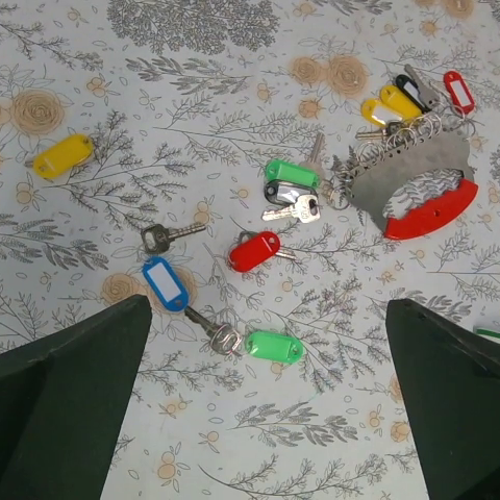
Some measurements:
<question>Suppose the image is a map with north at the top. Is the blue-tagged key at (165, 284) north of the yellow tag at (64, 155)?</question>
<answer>no</answer>
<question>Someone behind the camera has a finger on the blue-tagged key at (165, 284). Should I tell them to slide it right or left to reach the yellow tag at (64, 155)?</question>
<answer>left</answer>
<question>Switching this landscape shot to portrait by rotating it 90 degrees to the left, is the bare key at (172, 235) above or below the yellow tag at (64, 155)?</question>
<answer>above</answer>
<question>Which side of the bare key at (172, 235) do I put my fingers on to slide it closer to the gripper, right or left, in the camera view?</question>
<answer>left</answer>
